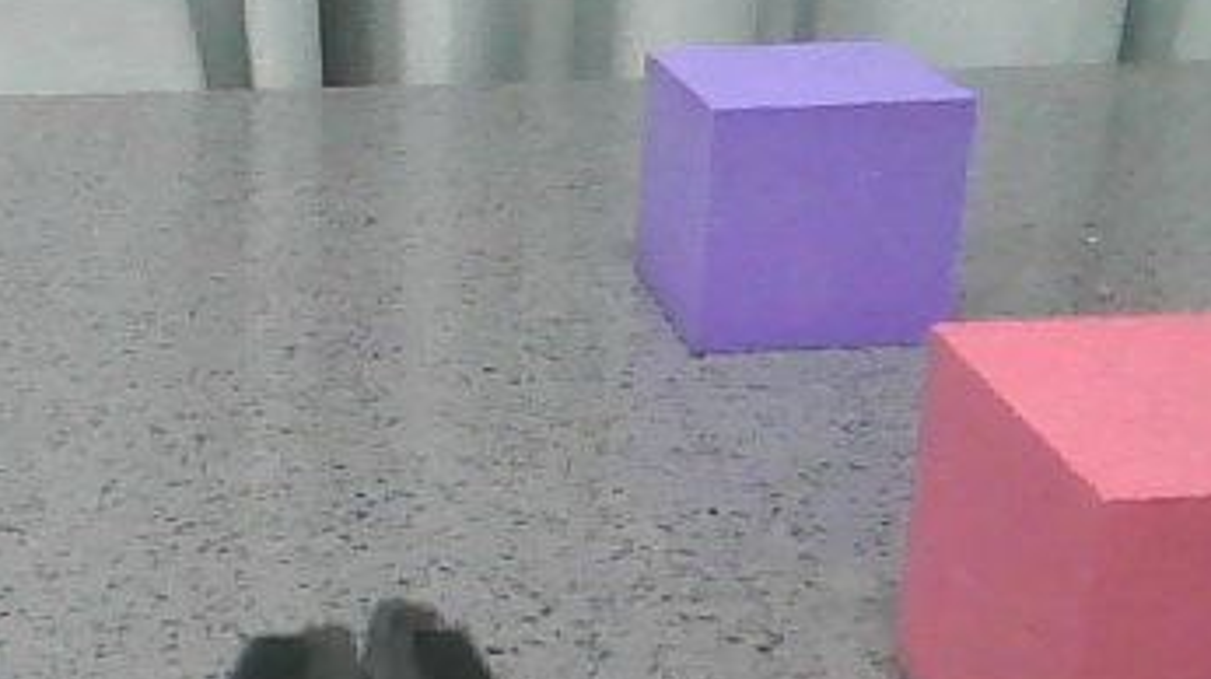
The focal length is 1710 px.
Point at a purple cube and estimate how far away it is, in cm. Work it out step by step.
Position in the image: (806, 162)
Edges: (642, 197), (964, 197)
Apparent size = 964 - 642 = 322 px
Physical size ≈ 7.8 cm
Distance from the camera = focal length × physical size / apparent size = 1710 × 7.8 / 322 = 41.4 cm
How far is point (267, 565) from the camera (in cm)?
31.4
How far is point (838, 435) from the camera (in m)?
0.360
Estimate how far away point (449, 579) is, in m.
0.309
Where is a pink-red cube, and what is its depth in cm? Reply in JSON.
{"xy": [1184, 589], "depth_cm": 21.5}
